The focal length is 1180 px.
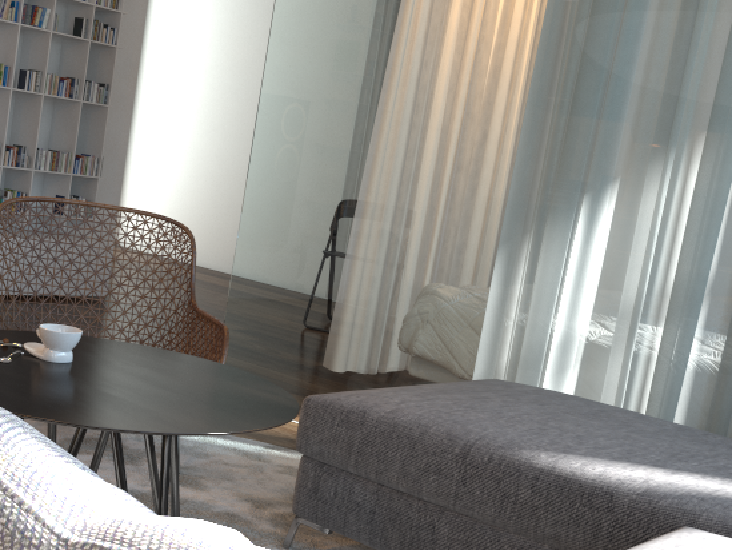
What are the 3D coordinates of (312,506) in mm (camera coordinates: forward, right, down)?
(2888, -132, 571)

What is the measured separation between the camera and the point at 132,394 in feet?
7.42

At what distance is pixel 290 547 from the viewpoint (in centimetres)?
295

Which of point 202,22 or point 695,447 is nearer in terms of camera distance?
point 695,447

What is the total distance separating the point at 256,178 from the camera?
453 centimetres

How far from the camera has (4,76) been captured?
5935 mm

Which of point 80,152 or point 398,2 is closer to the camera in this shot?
point 398,2

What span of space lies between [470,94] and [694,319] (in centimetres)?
106

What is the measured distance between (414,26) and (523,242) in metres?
0.87

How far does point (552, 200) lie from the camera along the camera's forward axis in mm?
3813

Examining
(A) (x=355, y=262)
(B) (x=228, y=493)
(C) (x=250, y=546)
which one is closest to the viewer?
(C) (x=250, y=546)

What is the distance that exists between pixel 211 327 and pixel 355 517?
1.01 meters

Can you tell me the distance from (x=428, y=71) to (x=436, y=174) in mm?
354

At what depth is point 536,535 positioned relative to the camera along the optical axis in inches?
100

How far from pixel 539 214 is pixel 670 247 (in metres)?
0.44

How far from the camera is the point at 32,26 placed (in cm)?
603

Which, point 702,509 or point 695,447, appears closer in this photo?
point 702,509

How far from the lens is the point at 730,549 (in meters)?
2.11

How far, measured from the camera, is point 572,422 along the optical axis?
2955 mm

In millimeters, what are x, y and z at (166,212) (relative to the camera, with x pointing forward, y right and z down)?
(9412, -1609, -499)

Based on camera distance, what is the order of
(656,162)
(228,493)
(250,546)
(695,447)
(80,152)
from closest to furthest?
1. (250,546)
2. (695,447)
3. (228,493)
4. (656,162)
5. (80,152)

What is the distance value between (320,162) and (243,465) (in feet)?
4.13

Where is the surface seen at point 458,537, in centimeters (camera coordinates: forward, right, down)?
(264, 20, 59)
